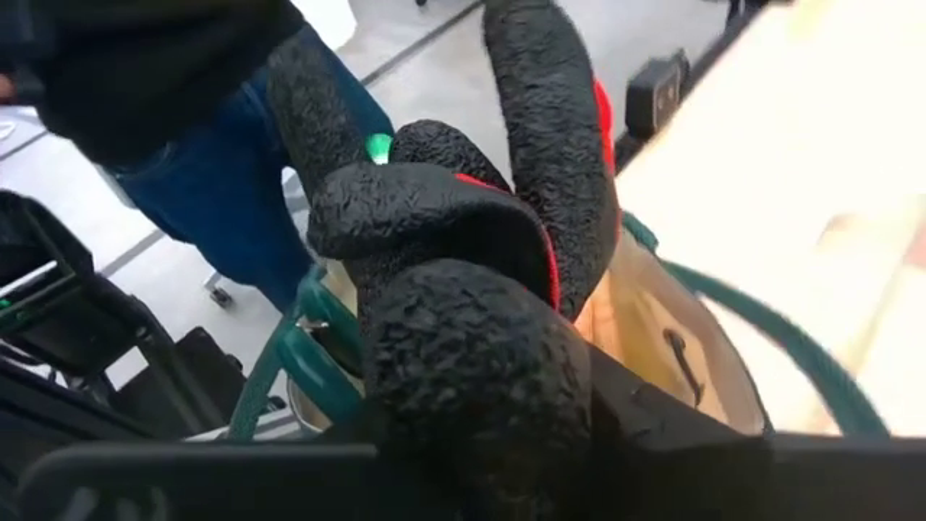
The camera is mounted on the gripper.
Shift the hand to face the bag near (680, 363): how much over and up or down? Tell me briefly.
64 mm right and 31 mm down in the gripper frame.
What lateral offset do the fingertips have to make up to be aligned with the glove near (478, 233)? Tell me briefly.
For the glove near (478, 233): 7 mm left.
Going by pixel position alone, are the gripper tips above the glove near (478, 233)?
No.
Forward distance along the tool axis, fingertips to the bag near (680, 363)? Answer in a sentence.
The bag near (680, 363) is 39 mm ahead.
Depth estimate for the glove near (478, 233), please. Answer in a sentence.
The depth is 86 mm.
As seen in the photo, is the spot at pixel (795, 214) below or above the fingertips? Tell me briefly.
In the photo, the spot at pixel (795, 214) is above the fingertips.
